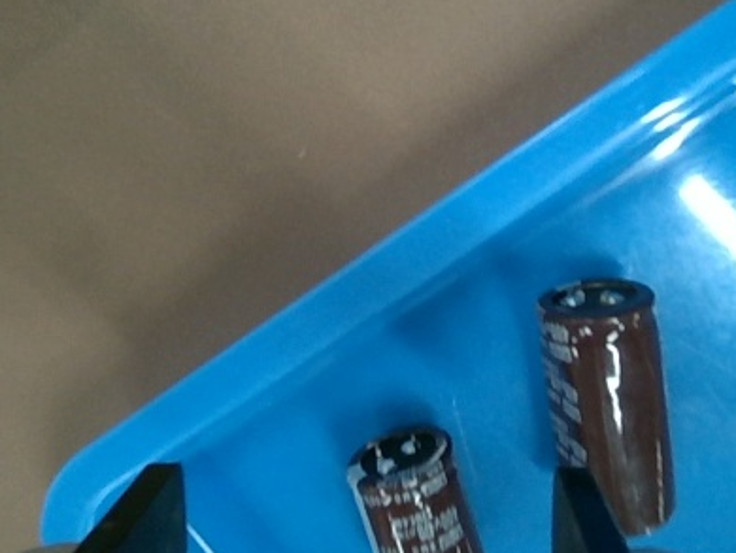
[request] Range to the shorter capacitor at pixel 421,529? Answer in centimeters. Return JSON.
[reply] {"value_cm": 19.3}
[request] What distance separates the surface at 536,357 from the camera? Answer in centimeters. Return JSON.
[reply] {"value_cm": 20.6}
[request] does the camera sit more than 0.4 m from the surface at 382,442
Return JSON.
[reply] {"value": false}
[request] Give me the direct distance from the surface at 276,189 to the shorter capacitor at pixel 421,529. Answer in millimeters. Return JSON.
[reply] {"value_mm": 99}
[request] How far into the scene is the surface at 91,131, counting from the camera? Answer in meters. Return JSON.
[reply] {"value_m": 0.205}
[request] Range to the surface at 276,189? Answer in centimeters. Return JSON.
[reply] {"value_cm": 20.3}
